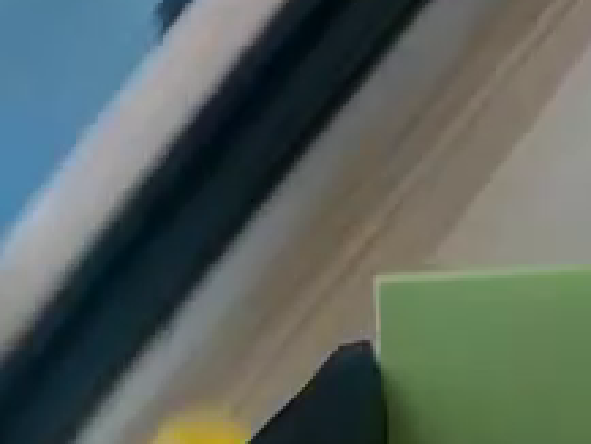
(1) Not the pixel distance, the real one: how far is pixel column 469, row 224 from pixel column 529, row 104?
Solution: Measured in 3D, the distance from pixel column 469, row 224 to pixel column 529, row 104 is 3.1 cm.
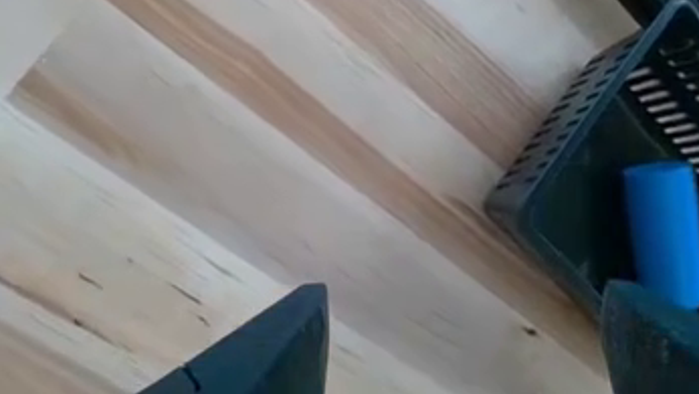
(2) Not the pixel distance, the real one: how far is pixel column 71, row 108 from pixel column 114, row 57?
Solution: Measured in 3D, the distance from pixel column 71, row 108 to pixel column 114, row 57 is 2.1 cm.
